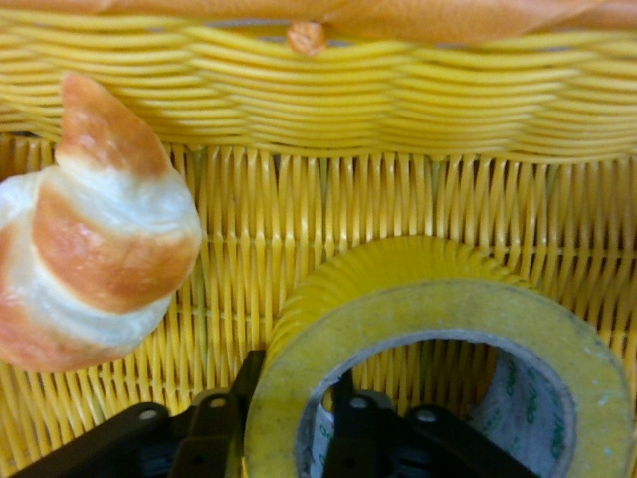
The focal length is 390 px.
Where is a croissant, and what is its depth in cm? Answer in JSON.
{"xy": [95, 234], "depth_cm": 9.9}
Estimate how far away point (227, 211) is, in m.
0.147
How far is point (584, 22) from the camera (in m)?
0.080
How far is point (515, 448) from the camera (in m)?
0.139
